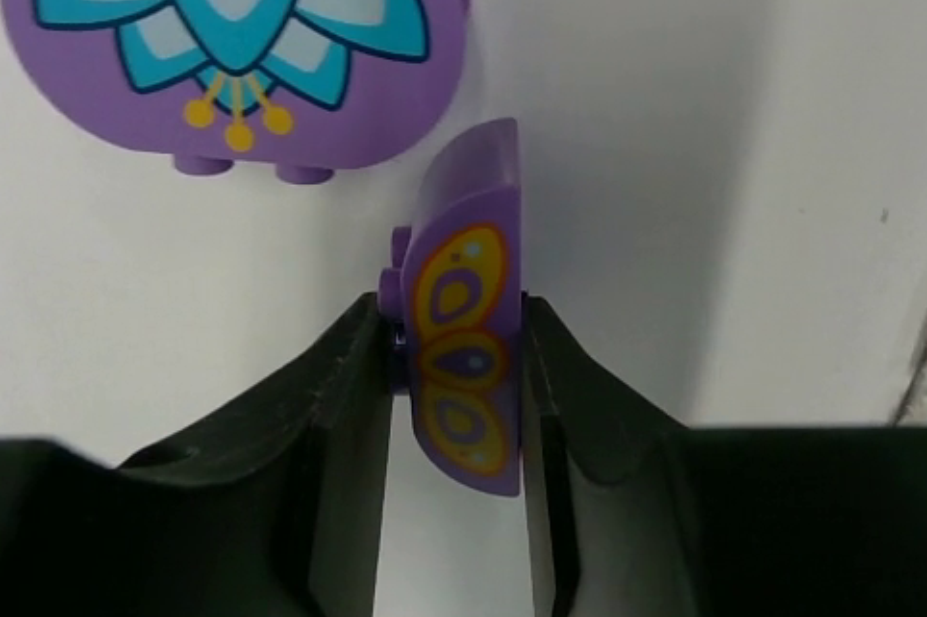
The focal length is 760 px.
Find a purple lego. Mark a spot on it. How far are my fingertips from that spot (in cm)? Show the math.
Where the fingertips would meet: at (455, 310), depth ≈ 14.9 cm
Purple lego: at (210, 24), depth ≈ 10.2 cm
Forward = object depth − fingertip depth = 10.2 − 14.9 = -4.7 cm
Right of the fingertips ≈ -3.1 cm
Down from the fingertips ≈ -4.5 cm
Total distance = √(forward² + right² + down²) = √((-4.7)² + (-3.1)² + (-4.5)²) = 7.2 cm
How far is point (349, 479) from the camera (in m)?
0.095
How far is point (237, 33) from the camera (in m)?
0.103
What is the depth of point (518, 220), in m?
0.118
